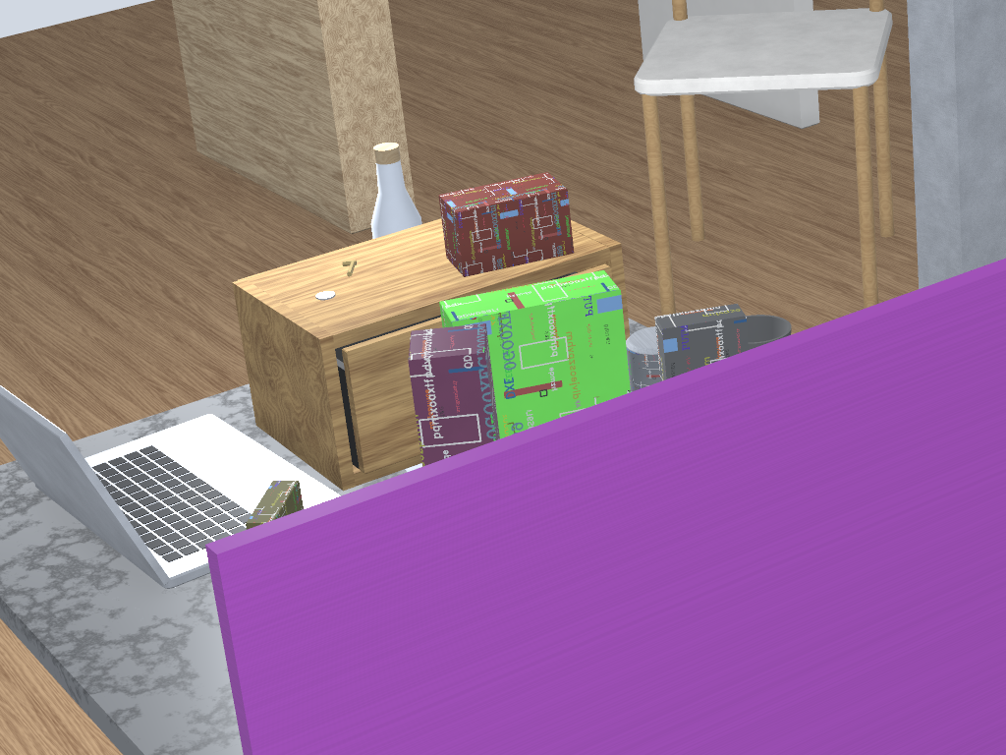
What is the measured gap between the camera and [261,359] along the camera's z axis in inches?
100.98

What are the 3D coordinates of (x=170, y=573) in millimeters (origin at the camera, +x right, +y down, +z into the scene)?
(-326, 192, 2316)

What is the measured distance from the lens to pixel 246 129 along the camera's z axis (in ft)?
17.614

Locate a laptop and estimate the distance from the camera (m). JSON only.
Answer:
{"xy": [154, 486], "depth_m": 2.500}

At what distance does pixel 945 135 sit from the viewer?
13.109 ft

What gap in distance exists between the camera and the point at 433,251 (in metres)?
2.596

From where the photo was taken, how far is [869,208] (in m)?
4.267

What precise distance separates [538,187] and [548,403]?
305 millimetres

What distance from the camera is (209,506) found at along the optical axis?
244.0 cm

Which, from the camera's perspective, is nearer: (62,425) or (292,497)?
(292,497)

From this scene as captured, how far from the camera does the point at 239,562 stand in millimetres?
1675

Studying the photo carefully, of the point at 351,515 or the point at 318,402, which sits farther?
the point at 318,402

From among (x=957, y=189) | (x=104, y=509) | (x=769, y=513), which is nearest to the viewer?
(x=769, y=513)

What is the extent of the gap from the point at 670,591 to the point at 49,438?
0.677m

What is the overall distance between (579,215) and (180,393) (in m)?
1.055

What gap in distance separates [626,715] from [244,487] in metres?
0.697

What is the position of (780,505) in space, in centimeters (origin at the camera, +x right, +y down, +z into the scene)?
(22.7, 10.5, 192.7)

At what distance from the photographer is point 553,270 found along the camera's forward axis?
99.22 inches
